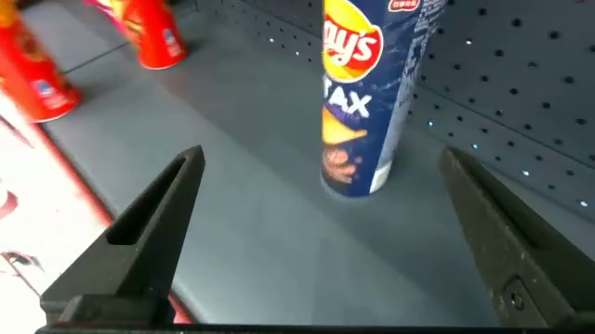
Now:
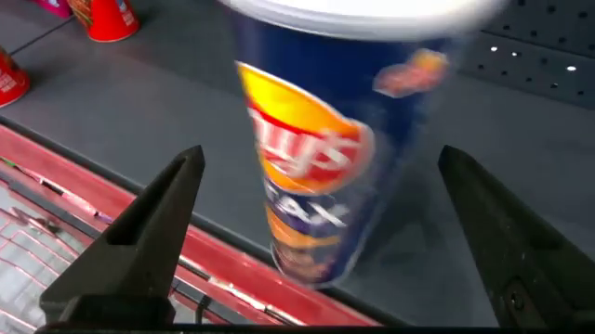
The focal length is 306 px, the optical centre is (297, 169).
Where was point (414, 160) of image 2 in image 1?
[406, 268]
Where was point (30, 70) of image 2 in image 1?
[81, 88]
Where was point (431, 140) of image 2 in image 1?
[435, 248]
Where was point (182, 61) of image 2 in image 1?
[210, 99]
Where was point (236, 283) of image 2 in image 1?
out of view
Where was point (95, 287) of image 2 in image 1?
on the gripper
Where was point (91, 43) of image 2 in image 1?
[140, 66]
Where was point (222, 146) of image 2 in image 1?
[215, 202]
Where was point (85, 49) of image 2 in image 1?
[134, 72]
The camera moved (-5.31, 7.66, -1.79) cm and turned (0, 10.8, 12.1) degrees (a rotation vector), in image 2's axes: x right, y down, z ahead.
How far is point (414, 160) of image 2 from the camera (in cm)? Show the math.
In image 1: (406, 268)
Lens distortion: small
With the camera's turn undone = (406, 268) rotated by (0, -10.8, -12.1) degrees = (362, 245)
Disparity in y = 245 − 160 = 85 px
Pixels from centre = 245 − 169 = 76 px
Depth = (focal length × move down − pixels from centre × move ahead) / disparity = (306 × 7.66 − 76 × (-1.79)) / 85 = (2343.96 − (-136.04)) / 85 = 2480 / 85 = 29.2 cm
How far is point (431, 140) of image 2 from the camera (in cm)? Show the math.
In image 1: (435, 248)
Lens distortion: small
With the camera's turn undone = (435, 248) rotated by (0, -10.8, -12.1) degrees = (383, 220)
Disparity in y = 220 − 140 = 80 px
Pixels from centre = 220 − 169 = 51 px
Depth = (focal length × move down − pixels from centre × move ahead) / disparity = (306 × 7.66 − 51 × (-1.79)) / 80 = (2343.96 − (-91.29)) / 80 = 2435.25 / 80 = 30.4 cm
